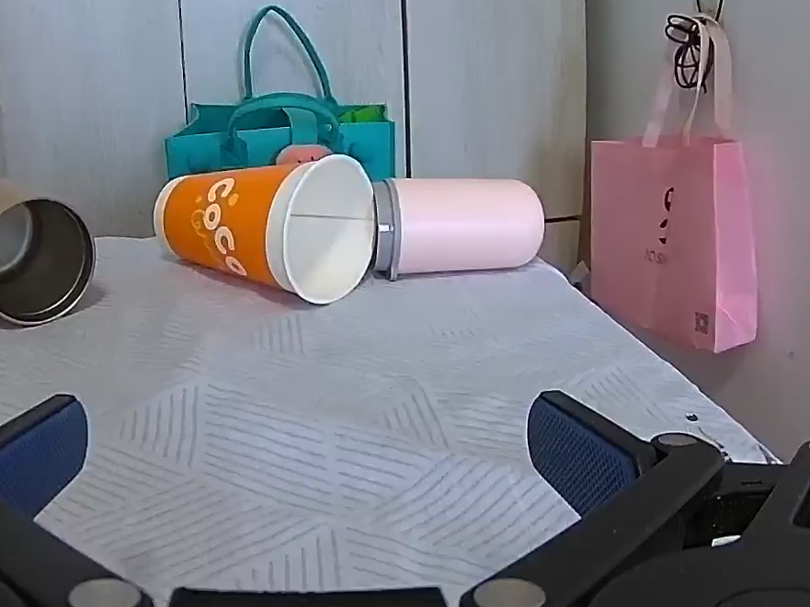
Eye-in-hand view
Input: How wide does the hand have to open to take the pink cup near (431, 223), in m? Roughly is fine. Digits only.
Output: 0.06
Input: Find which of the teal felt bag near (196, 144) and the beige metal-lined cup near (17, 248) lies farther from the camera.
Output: teal felt bag
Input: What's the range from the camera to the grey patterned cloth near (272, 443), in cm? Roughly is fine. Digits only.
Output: 26
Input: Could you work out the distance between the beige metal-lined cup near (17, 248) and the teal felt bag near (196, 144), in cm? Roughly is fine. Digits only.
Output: 46
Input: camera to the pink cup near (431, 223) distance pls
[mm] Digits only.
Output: 421
